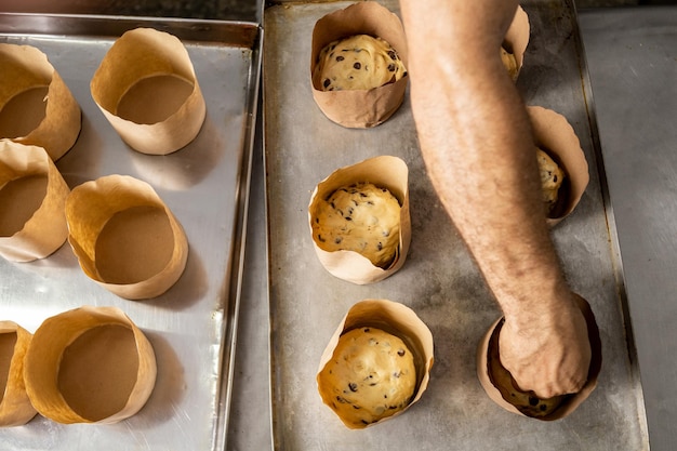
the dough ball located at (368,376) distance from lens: 98.6 centimetres
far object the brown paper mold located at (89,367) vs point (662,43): point (662,43)
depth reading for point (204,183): 109.7 centimetres
